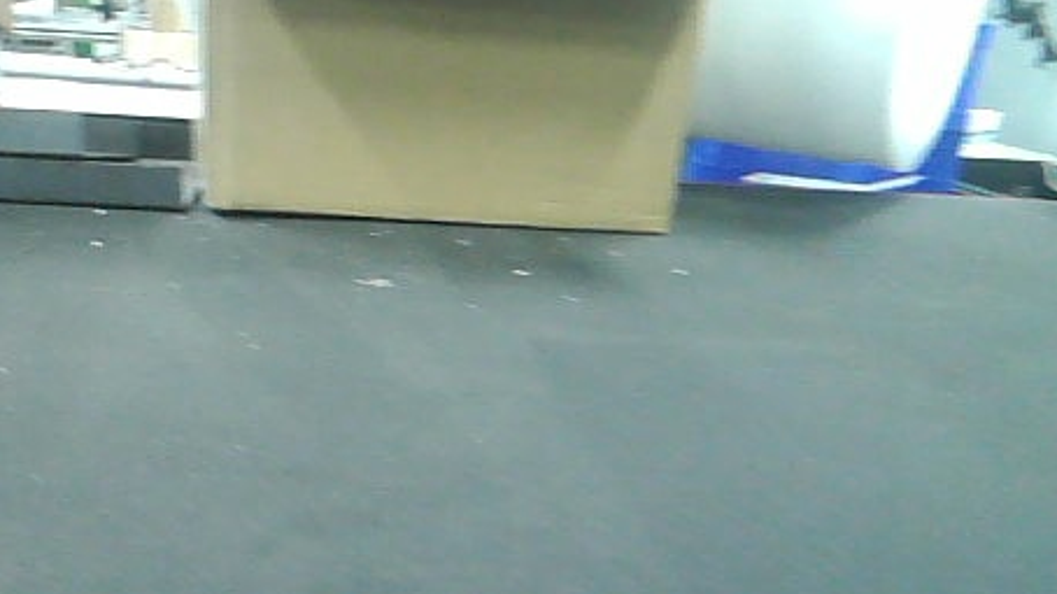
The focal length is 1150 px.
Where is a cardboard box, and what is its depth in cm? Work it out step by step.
Position in the image: (513, 92)
Endpoints: (207, 75), (689, 96)
Size in pixels = √((689 − 207)² + (96 − 75)²) = 482 px
True size ≈ 44.6 cm
Depth = focal length × true size / size in pixels = 1150 × 44.6 / 482 = 106.4 cm
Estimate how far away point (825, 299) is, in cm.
92.1
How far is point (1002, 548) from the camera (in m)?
0.503
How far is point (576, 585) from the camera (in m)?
0.444
